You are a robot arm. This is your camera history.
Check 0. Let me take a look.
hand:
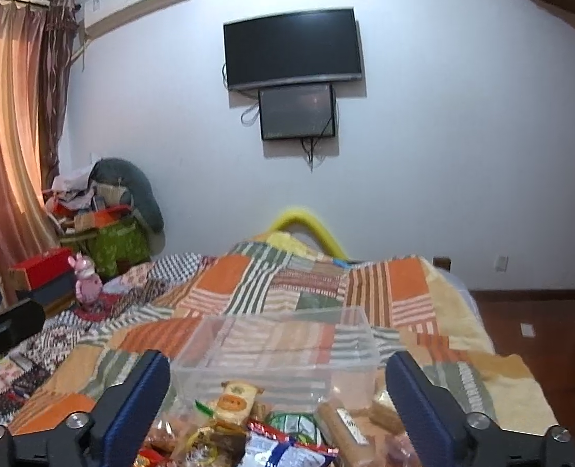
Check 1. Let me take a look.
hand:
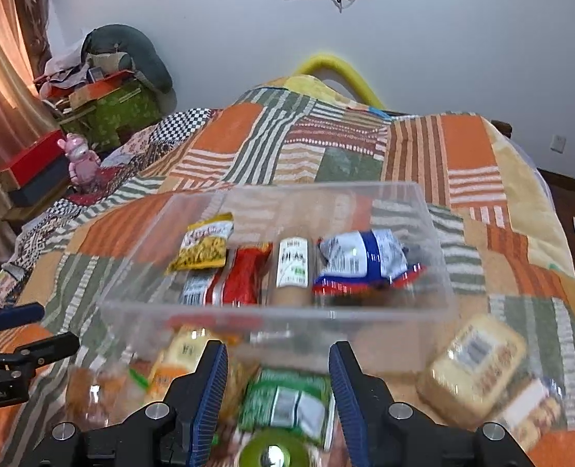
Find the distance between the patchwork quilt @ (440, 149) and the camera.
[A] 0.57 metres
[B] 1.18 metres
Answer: [A] 0.57 metres
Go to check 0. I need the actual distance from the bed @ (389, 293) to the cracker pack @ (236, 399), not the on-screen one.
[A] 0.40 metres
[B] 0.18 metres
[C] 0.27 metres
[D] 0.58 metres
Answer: [D] 0.58 metres
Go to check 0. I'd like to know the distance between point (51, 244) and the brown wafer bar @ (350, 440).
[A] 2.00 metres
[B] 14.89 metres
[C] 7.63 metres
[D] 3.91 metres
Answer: [A] 2.00 metres
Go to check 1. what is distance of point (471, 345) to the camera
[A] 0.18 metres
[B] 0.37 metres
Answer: [A] 0.18 metres
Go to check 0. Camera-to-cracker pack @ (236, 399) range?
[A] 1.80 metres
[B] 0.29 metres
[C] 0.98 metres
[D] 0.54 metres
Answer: [B] 0.29 metres
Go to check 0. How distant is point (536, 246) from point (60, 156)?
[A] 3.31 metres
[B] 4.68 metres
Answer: [A] 3.31 metres
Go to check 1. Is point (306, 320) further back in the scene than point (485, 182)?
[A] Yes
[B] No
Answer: [B] No
